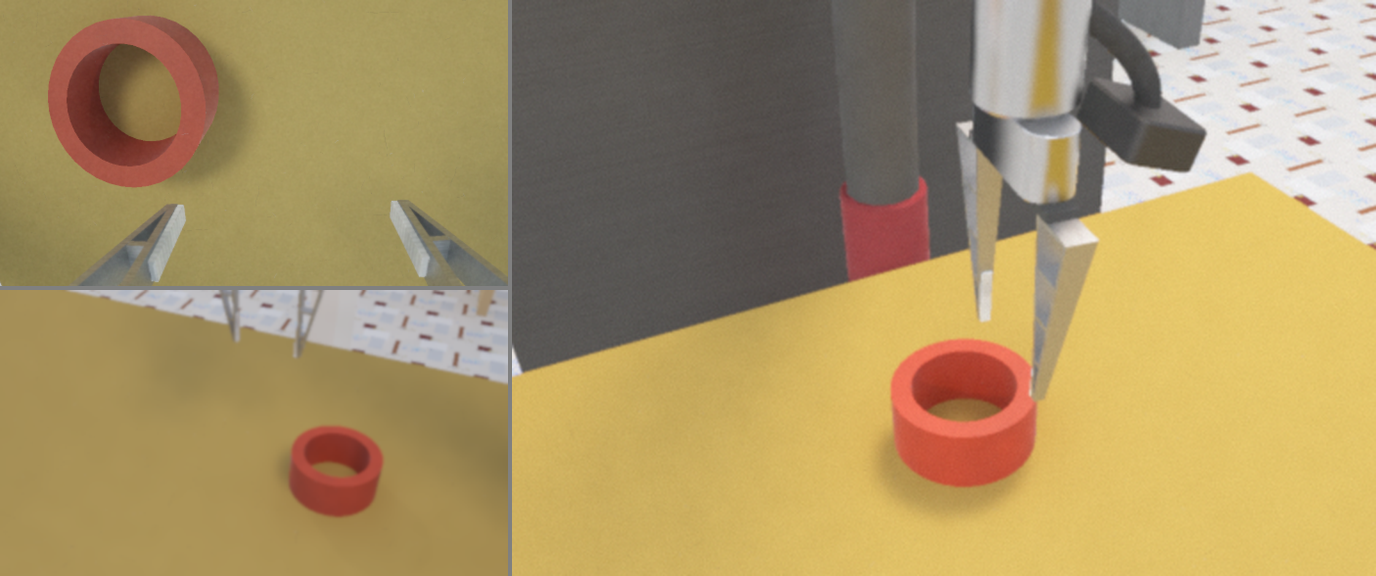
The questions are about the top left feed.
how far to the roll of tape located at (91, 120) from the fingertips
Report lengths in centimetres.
18.7 centimetres

